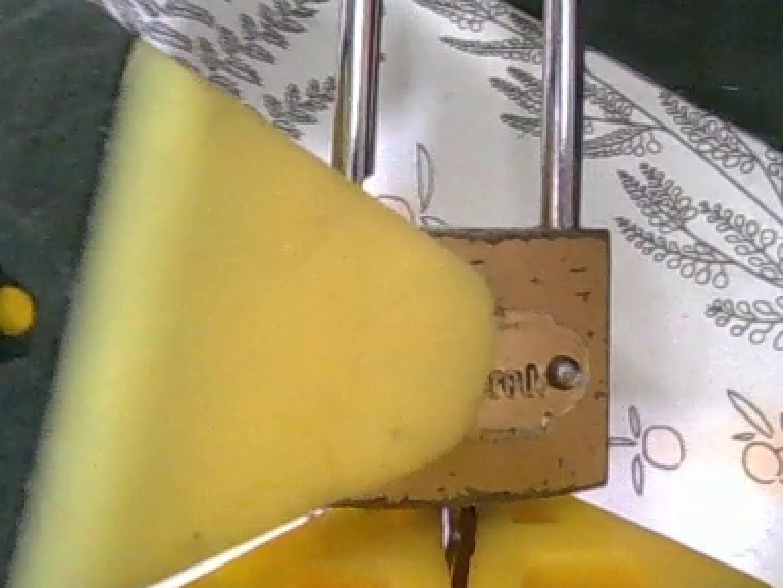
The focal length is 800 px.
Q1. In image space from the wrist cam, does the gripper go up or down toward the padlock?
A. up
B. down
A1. A

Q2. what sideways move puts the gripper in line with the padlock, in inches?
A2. 0.3 inches right

